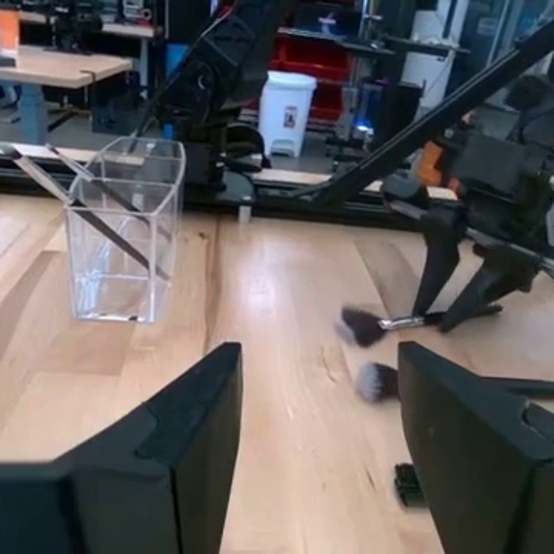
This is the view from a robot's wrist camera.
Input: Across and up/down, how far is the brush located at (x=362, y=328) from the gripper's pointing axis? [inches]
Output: right 2.0, down 4.0
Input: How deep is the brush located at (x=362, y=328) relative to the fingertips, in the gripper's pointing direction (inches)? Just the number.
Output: 9.3
